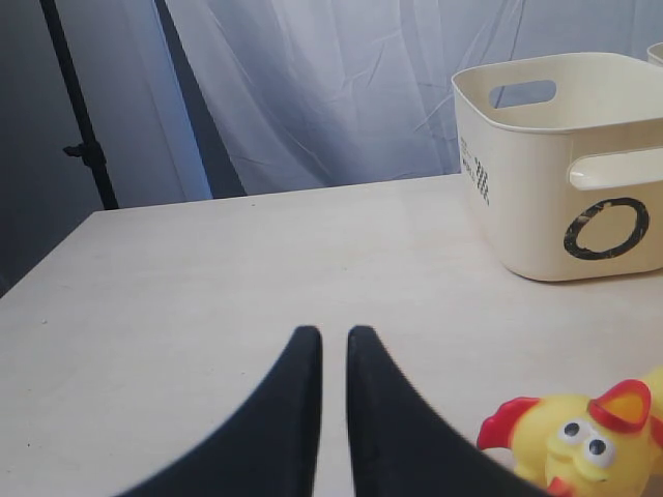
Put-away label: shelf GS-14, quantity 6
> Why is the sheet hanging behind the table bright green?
It isn't green; the sheet is a pale bluish grey.
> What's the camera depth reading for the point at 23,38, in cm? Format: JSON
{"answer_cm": 87.7}
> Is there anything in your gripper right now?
No, my gripper is open and isn't holding anything.
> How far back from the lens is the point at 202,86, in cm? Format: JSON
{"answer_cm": 91.6}
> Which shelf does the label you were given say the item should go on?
Shelf GS-14
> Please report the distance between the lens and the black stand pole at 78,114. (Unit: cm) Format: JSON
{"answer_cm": 78.7}
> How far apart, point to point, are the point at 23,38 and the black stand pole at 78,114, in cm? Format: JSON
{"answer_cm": 22.1}
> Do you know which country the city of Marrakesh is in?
Morocco
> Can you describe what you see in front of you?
A pale tabletop holds a cream-coloured bin with cut-out handles and a yellow and red toy with round eyes, with a light sheet and a black pole behind, and two dark gripper fingers reach in from the bottom.
